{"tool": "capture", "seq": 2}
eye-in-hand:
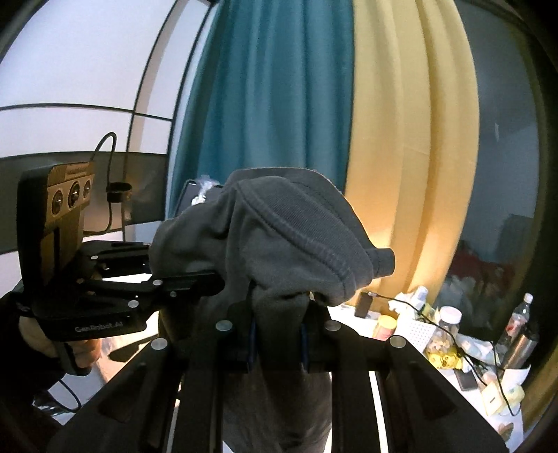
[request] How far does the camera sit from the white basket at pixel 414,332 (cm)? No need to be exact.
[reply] 39
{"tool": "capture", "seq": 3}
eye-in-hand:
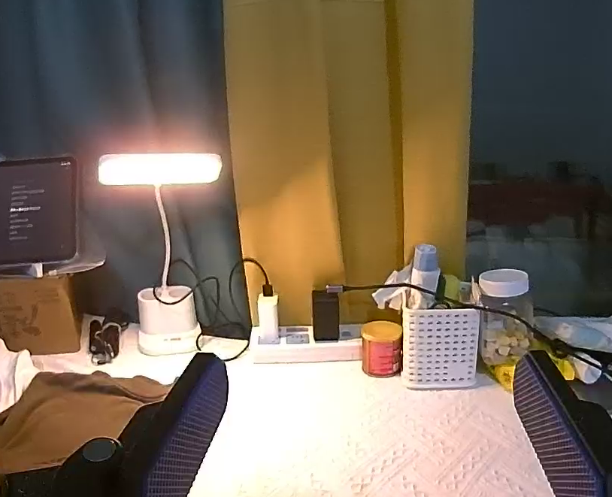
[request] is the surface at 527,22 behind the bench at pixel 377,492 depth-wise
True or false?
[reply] True
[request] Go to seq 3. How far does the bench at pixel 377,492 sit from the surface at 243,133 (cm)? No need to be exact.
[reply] 49
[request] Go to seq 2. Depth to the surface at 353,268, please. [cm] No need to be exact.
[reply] 9
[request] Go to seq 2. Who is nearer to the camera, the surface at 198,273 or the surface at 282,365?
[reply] surface at 282,365
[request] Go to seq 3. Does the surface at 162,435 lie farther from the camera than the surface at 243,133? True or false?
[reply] False
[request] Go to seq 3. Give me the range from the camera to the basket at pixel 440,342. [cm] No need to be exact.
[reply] 58
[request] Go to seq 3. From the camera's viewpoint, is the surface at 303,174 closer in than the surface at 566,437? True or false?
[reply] False
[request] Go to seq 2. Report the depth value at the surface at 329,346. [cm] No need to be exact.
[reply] 7
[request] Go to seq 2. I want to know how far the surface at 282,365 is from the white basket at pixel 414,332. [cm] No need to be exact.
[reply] 48
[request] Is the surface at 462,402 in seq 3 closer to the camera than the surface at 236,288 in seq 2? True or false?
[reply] False
